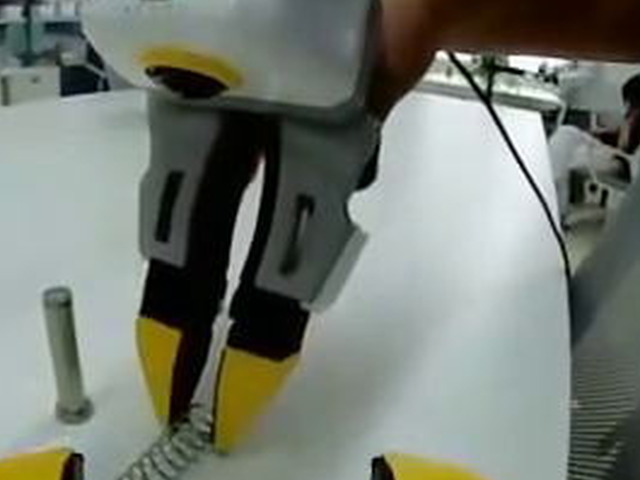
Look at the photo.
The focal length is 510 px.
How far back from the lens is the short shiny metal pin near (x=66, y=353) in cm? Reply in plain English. The distance from the camera to the short shiny metal pin near (x=66, y=353) is 17.2 centimeters.
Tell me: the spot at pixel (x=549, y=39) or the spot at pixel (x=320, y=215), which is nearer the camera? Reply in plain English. For the spot at pixel (x=549, y=39) versus the spot at pixel (x=320, y=215), closer to the camera is the spot at pixel (x=320, y=215).
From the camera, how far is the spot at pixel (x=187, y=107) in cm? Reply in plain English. The estimated depth of the spot at pixel (x=187, y=107) from the camera is 17.3 centimeters.
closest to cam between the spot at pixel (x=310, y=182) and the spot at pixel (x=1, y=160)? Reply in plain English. In the comparison between the spot at pixel (x=310, y=182) and the spot at pixel (x=1, y=160), the closer to the camera is the spot at pixel (x=310, y=182).
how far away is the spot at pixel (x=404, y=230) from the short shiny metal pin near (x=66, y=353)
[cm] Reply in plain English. The distance of the short shiny metal pin near (x=66, y=353) from the spot at pixel (x=404, y=230) is about 32.6 centimeters.
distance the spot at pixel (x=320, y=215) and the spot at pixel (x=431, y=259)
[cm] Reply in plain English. The segment joining the spot at pixel (x=320, y=215) and the spot at pixel (x=431, y=259) has a length of 24.6 centimeters.
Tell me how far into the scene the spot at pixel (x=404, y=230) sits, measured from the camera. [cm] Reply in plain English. From the viewpoint of this photo, the spot at pixel (x=404, y=230) is 44.6 centimeters away.
